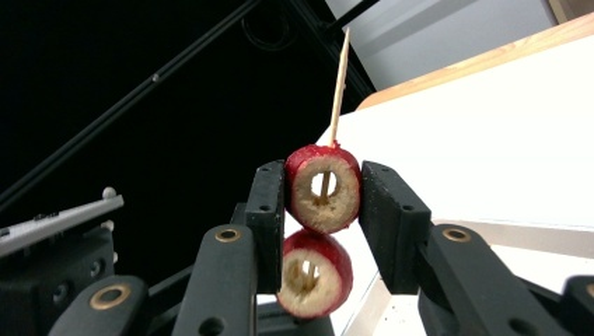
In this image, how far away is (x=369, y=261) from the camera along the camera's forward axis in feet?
0.885

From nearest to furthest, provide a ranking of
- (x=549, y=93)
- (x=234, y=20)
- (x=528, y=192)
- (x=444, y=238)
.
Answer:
(x=444, y=238), (x=528, y=192), (x=549, y=93), (x=234, y=20)

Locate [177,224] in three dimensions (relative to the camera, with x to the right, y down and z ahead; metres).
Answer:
(-0.488, 0.234, 1.245)

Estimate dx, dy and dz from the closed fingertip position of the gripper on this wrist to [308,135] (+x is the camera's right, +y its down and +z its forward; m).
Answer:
(0.055, -0.172, 1.443)

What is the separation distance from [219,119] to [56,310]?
1.269 m

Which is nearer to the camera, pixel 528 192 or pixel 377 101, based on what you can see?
pixel 528 192

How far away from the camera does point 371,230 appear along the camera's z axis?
9.0 cm

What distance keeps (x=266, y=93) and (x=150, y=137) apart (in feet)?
1.823

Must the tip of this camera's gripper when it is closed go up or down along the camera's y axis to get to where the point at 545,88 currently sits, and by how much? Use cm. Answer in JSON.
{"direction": "up", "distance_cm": 7.9}

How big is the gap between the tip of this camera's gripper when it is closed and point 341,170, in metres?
0.026

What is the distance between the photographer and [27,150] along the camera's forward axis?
1.007 m

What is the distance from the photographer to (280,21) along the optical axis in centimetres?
147.9

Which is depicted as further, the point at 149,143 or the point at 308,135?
the point at 308,135

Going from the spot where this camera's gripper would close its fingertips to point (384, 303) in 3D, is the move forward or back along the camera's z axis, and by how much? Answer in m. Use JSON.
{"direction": "forward", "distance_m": 0.107}

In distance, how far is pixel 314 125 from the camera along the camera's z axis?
1.572 metres

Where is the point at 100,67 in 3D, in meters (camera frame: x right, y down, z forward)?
(-0.719, -0.366, 1.106)

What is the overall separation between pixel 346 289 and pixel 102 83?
129.2 cm

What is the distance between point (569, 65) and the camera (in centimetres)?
28.0

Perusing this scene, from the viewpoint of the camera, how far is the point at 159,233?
121.2 centimetres

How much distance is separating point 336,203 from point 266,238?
2.6 centimetres

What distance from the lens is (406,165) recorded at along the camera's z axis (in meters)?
0.339

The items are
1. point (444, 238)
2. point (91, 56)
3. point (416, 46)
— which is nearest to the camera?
point (444, 238)

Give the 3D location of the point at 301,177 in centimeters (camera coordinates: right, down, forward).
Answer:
(0.2, 0.3, 8.6)

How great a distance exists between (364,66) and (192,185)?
1192 millimetres

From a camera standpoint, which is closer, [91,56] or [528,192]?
[528,192]

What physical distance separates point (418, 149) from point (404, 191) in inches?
11.46

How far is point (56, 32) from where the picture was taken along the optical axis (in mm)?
1046
